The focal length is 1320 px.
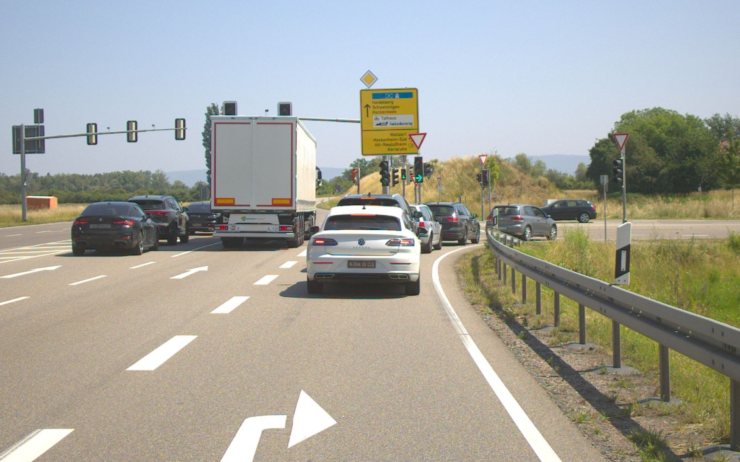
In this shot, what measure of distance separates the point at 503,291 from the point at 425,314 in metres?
5.37

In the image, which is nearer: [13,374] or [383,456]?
[383,456]

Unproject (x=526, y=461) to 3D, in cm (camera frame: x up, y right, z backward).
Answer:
(-136, 93, -786)

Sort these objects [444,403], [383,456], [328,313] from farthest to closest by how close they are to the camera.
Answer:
[328,313] → [444,403] → [383,456]

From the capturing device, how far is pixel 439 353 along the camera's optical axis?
13155 millimetres

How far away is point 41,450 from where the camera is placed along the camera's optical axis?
802 cm

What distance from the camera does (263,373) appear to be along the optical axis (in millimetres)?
11683

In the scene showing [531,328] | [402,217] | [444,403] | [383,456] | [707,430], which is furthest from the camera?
[402,217]

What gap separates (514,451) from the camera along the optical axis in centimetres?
811

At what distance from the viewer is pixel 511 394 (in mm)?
10493

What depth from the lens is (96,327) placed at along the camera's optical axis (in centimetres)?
1578

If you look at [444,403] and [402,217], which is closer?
[444,403]

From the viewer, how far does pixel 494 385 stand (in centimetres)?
1095

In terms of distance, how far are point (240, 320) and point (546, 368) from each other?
17.5 ft

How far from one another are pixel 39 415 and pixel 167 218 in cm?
3372

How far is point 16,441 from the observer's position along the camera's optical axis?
8.33 meters

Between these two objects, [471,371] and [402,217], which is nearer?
[471,371]

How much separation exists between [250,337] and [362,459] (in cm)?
684

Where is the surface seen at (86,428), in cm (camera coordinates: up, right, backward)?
(-131, -189, -883)

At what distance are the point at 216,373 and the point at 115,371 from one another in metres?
0.90

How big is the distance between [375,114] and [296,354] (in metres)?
47.6

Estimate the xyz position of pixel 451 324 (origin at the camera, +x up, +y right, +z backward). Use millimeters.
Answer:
(-1151, 1011, -16394)

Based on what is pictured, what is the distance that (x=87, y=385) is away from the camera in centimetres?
1079
